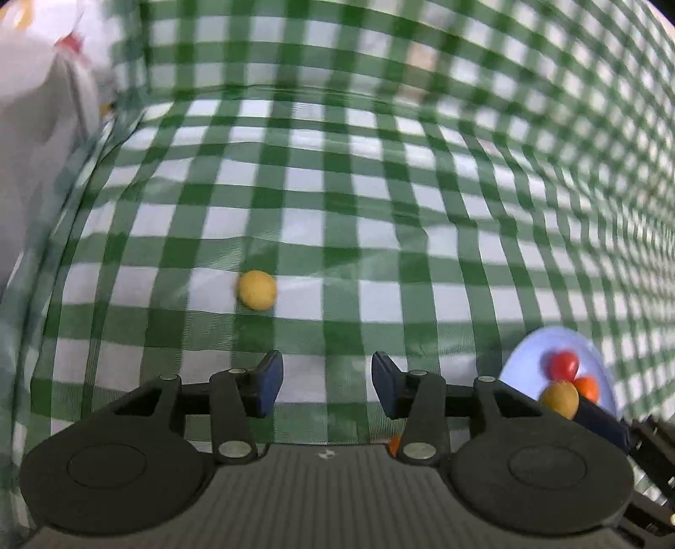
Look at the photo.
Starting at the middle of the photo, does the path to the pale blue plate near (523, 372) head away from or towards the left border? Return JSON.
Answer: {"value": "away from"}
In a selfie-style mirrored version of this photo, is the pale blue plate near (523, 372) on the left side? Return JSON.
Answer: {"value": "yes"}
